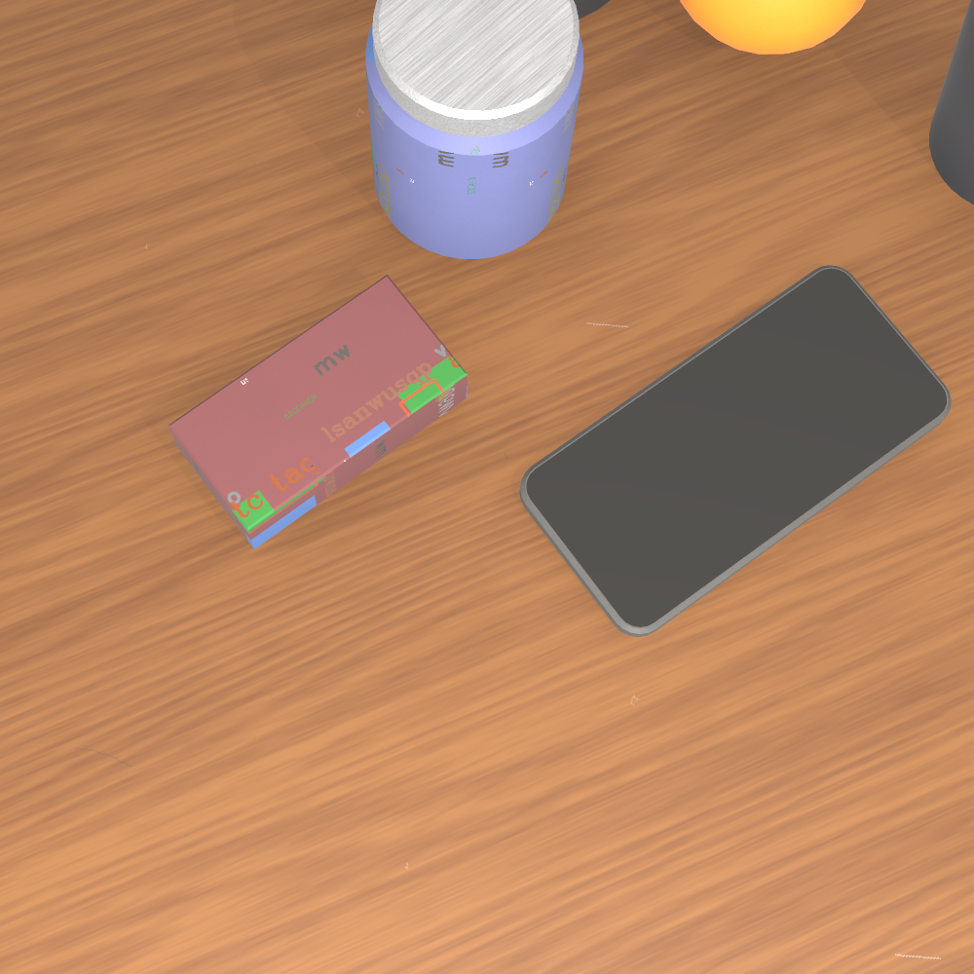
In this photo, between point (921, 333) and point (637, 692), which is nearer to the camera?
point (637, 692)

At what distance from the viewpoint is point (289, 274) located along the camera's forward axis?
2.121 ft

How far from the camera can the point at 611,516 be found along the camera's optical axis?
0.615 metres

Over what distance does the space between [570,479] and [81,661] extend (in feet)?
0.583

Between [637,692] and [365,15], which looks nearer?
[637,692]

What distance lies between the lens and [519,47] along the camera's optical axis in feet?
1.825

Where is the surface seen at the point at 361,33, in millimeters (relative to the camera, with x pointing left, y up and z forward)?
(47, 172, 676)

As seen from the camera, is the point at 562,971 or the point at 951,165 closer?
the point at 562,971

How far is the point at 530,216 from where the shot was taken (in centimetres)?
62.6

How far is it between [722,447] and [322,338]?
144mm

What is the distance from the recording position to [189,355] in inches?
25.05

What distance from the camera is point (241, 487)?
596 millimetres

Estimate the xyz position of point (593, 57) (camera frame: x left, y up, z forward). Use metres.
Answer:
(-0.040, 0.162, 0.676)

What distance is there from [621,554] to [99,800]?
0.193m

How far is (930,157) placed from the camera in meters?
0.668

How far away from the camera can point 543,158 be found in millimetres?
587

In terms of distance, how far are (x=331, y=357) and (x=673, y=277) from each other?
13.2cm
